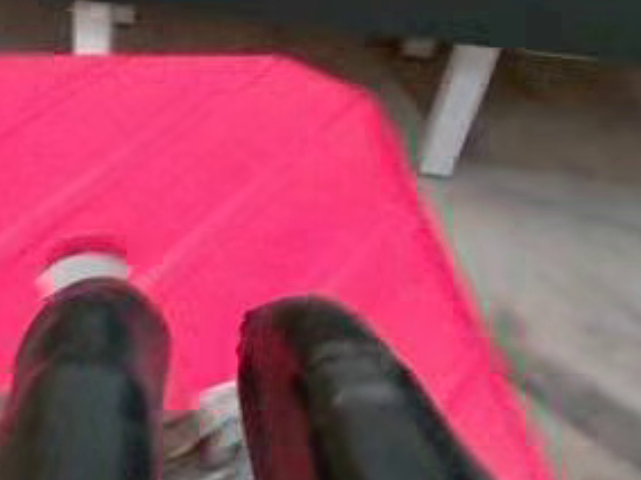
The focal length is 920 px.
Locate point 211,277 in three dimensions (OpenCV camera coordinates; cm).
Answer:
(-3.7, 1.3, 31.2)

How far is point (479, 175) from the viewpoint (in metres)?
1.134

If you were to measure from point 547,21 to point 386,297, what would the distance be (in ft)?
2.130

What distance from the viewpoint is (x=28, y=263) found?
299mm

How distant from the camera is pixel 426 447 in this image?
67mm

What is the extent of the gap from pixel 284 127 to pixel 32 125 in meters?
0.102

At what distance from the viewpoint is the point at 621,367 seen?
95.9 centimetres

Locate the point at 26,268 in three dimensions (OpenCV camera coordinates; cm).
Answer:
(-9.8, 0.9, 29.7)

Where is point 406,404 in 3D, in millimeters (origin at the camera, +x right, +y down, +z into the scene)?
(6, 13, 71)

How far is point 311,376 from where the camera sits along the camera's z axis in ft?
0.245

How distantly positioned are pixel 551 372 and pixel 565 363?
0.019 m

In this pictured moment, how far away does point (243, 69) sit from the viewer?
409 mm

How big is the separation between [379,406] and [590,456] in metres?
0.864

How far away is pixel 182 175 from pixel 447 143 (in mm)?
772

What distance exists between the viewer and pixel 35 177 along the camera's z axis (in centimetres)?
33.1

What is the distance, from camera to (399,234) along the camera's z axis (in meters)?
0.349

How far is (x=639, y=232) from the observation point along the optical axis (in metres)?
1.104

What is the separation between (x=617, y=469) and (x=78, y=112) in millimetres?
679
